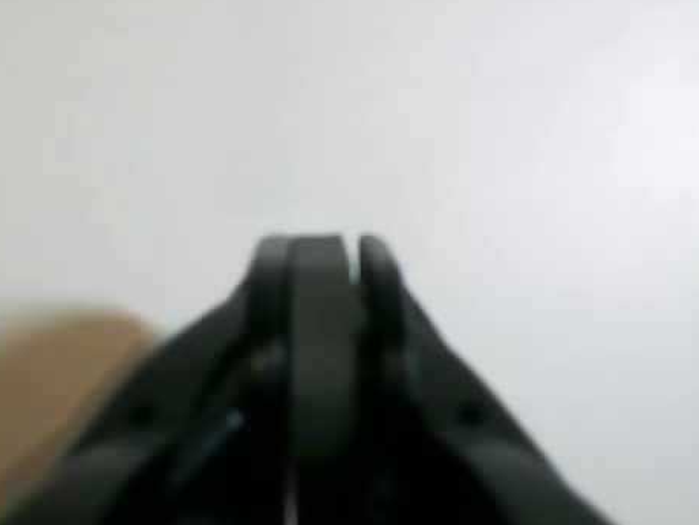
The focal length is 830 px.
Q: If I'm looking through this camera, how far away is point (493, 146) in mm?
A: 163 millimeters
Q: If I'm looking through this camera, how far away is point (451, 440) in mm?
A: 83 millimeters
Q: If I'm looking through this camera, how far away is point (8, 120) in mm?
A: 149 millimeters
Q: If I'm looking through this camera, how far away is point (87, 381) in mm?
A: 151 millimeters
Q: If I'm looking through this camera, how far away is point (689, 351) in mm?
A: 171 millimeters
